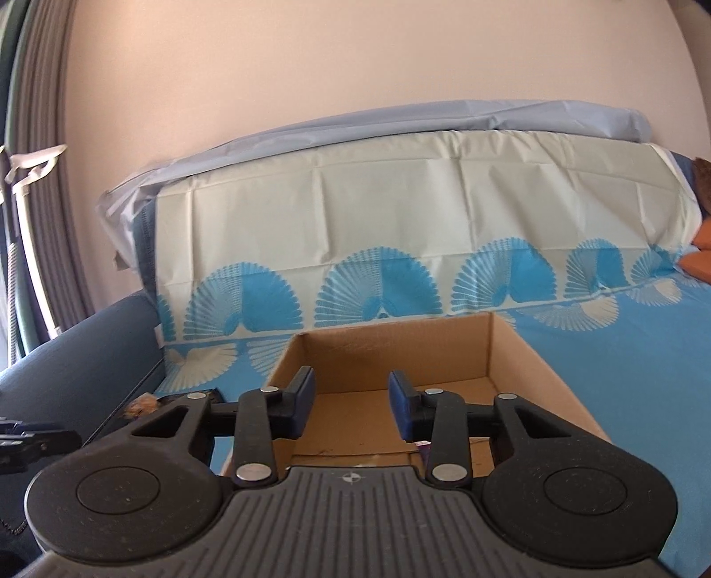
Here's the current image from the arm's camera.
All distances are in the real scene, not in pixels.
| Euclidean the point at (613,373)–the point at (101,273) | 54.4 inches. |
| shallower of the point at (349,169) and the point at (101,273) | The point at (349,169). |
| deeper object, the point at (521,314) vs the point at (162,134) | The point at (162,134). |
